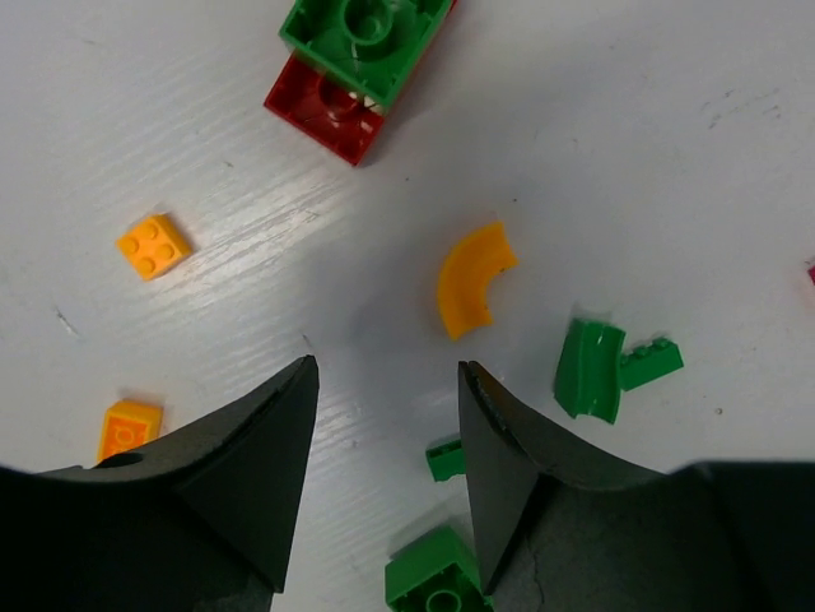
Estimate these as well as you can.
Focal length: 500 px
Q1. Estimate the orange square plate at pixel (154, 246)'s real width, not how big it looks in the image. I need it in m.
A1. approximately 0.020 metres

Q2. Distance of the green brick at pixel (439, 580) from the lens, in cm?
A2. approximately 18.4 centimetres

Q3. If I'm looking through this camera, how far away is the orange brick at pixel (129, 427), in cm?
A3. approximately 17.5 centimetres

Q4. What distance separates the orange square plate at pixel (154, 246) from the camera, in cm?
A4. approximately 16.2 centimetres

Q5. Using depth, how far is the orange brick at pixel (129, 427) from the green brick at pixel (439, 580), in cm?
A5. approximately 12.6 centimetres

